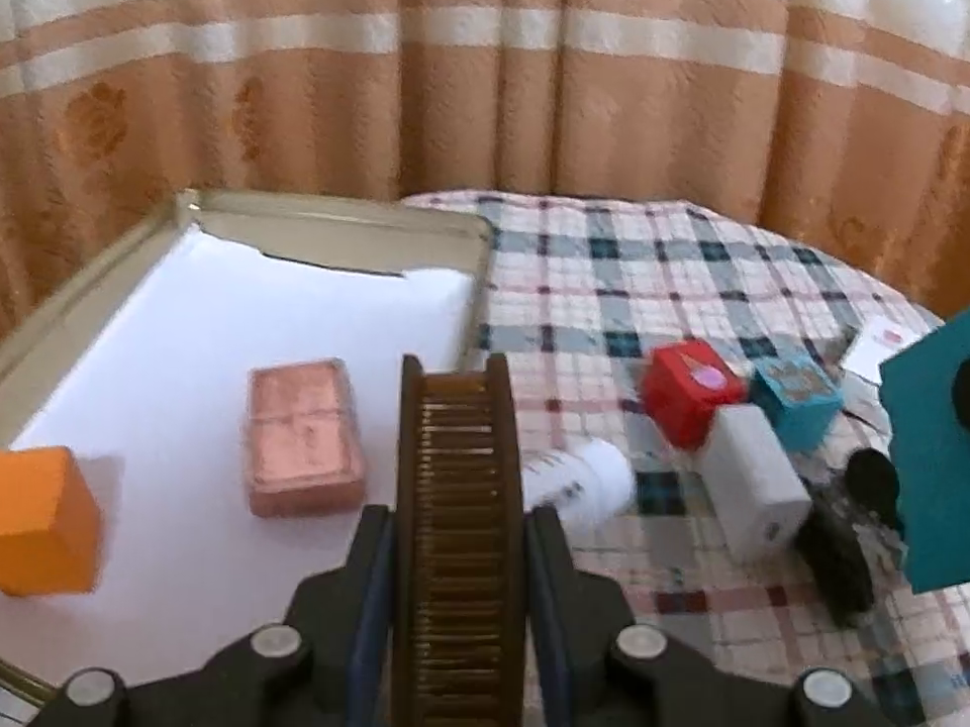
the copper tin located at (303, 447) - width = 0.043 meters.
the white charger located at (758, 493) distance from lens = 0.200 meters.
